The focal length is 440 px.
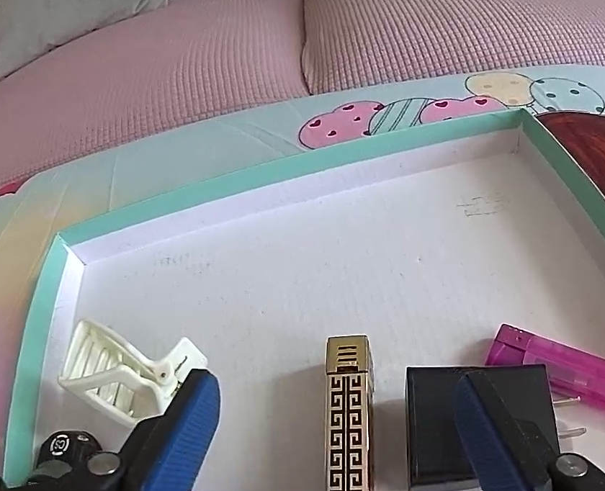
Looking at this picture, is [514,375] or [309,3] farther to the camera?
[309,3]

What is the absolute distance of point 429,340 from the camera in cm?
17.8

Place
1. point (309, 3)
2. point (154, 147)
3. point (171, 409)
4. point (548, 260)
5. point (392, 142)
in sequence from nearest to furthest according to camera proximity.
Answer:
point (171, 409), point (548, 260), point (392, 142), point (154, 147), point (309, 3)

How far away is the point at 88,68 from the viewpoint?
0.535 metres

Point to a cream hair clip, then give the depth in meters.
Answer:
(124,375), 0.146 meters

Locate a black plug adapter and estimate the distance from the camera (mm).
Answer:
[441, 436], 124 mm

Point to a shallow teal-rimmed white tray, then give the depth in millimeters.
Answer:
[66,256], 245 millimeters

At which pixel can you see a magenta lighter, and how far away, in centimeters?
[585,382], 13.9 centimeters

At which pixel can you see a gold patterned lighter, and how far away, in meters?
(348, 443), 0.138 meters

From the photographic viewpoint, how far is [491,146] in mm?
236

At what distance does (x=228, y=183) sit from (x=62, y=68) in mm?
523

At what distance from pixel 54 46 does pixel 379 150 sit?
0.735 m

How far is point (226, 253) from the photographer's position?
0.779ft

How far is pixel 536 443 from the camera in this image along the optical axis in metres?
0.075

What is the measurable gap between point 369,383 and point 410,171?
0.134 metres

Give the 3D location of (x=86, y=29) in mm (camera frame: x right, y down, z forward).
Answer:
(-393, -389, 662)

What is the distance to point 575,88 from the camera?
0.274m

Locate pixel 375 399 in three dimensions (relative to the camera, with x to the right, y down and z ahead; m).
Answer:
(0.028, 0.061, 0.167)

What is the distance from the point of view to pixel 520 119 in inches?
8.84

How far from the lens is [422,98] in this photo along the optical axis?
0.973ft

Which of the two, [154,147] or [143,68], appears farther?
[143,68]

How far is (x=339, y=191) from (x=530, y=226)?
0.348ft
